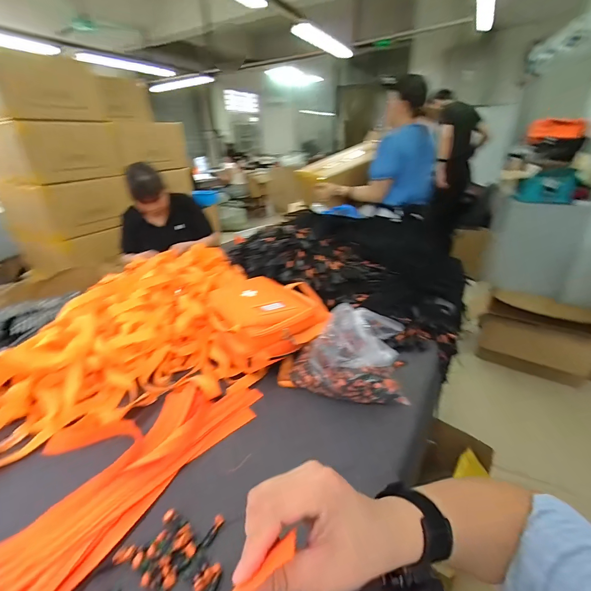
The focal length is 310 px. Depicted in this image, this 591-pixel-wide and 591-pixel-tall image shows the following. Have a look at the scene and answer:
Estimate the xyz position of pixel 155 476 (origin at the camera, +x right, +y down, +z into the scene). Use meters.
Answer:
(-0.237, 0.306, 0.523)

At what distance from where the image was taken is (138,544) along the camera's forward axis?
44.2 cm

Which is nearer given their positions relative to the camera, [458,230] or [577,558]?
[577,558]

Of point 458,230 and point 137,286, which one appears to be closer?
point 137,286

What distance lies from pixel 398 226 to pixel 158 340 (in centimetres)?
123.4

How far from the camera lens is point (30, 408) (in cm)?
63.5

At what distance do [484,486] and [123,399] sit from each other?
2.203 feet

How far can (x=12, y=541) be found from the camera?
1.477 feet

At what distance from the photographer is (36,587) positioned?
39.2cm

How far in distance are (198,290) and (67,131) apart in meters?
1.594

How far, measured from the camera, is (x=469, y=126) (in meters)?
2.021

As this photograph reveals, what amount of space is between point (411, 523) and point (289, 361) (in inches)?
20.61

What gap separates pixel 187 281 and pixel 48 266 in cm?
163.8

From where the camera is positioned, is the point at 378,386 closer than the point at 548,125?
Yes

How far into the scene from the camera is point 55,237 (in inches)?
73.74

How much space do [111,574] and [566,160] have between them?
2029mm

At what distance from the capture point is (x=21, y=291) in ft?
4.235

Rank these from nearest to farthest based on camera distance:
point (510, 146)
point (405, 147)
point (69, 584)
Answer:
1. point (69, 584)
2. point (405, 147)
3. point (510, 146)

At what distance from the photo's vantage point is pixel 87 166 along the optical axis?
1912 millimetres

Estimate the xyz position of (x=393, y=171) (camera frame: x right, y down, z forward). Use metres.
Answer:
(0.440, -0.557, 1.392)

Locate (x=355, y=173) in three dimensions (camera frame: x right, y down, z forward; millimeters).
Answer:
(285, -576, 1458)

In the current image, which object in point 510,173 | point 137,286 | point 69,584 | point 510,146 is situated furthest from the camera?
point 510,146

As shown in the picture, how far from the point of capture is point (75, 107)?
179.7cm
